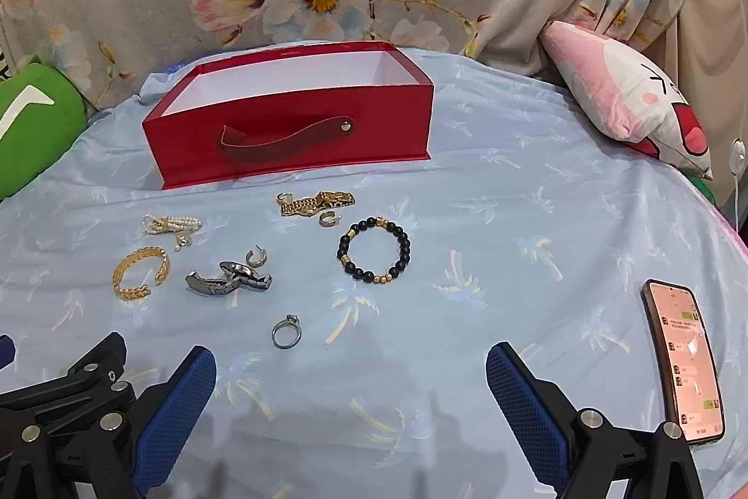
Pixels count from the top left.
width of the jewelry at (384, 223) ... 0.058 m.
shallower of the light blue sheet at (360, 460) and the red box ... The light blue sheet.
